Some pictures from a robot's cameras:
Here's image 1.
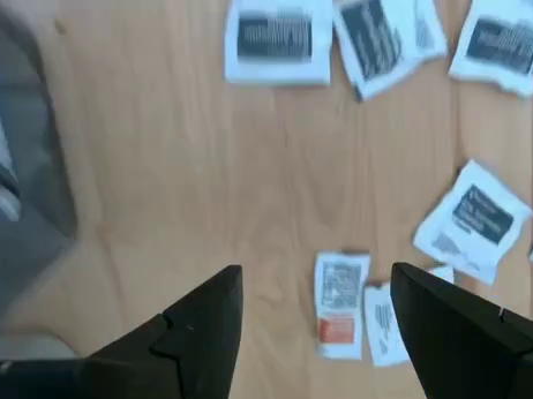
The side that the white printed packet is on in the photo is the right.
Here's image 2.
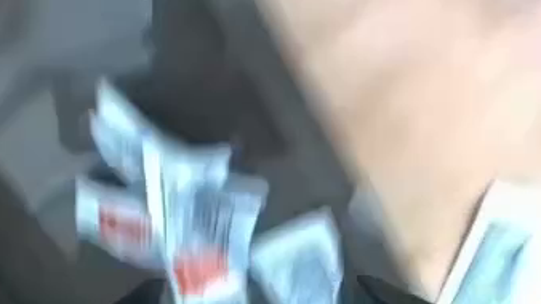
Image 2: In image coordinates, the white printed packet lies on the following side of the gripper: left.
